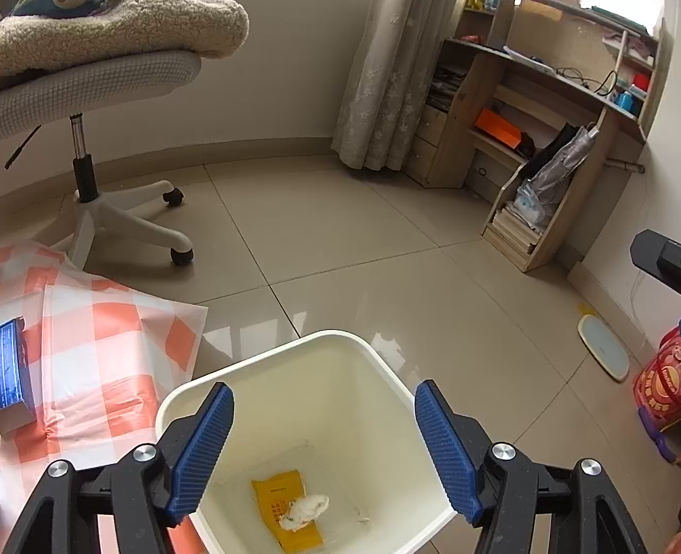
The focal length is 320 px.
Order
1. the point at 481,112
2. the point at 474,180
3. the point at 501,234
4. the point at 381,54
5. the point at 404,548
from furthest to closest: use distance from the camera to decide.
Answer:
the point at 474,180, the point at 481,112, the point at 501,234, the point at 381,54, the point at 404,548

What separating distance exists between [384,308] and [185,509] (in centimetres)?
73.9

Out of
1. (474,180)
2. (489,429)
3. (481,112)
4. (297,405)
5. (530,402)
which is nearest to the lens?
(297,405)

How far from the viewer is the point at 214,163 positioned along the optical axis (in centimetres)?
120.7

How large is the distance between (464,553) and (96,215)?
1.050 meters

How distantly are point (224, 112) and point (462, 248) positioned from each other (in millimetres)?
1039

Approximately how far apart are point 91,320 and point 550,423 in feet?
2.949

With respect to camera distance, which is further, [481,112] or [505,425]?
[481,112]

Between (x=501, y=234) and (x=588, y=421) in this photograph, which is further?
(x=501, y=234)

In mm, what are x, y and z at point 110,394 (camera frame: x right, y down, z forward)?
(-209, 102, 226)

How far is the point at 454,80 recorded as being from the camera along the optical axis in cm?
117.1

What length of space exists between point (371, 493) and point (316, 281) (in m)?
0.523

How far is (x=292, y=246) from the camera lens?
881 mm

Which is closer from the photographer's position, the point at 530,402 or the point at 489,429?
the point at 489,429

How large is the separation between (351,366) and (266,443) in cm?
18.3

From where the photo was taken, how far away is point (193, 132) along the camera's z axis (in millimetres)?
1098

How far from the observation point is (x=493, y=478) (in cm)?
6.4

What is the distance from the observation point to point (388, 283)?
2.815ft

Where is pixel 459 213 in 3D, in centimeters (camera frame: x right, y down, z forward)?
(51.2, -28.2, 132.5)

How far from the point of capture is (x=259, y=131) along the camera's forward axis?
1247mm

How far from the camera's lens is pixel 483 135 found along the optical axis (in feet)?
4.122

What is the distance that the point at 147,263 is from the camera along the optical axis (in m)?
0.715

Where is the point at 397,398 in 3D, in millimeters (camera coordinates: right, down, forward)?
(57, 117, 299)
